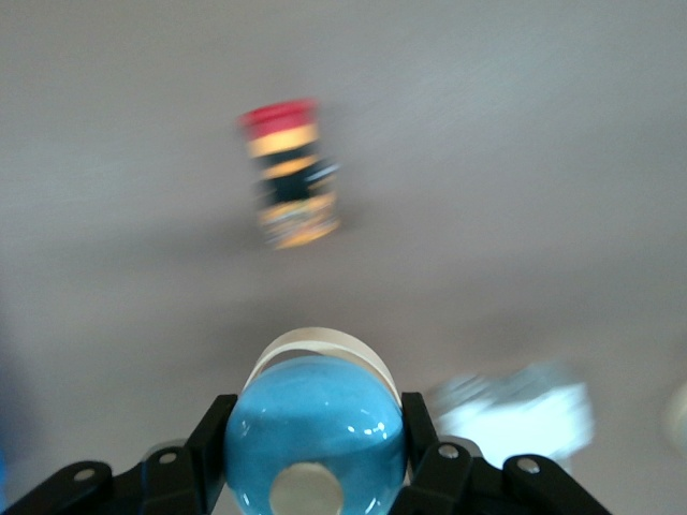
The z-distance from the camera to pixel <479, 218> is 25.8 centimetres.
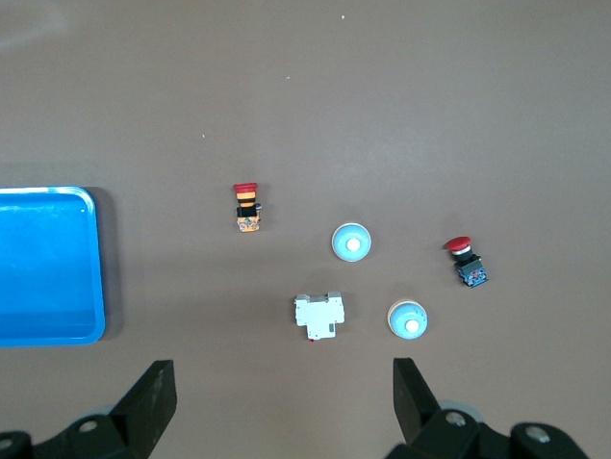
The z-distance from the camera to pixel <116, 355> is 65.0 centimetres.
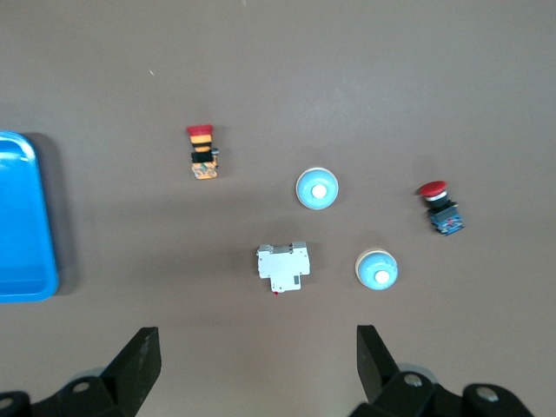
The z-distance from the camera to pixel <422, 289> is 54.9 centimetres.
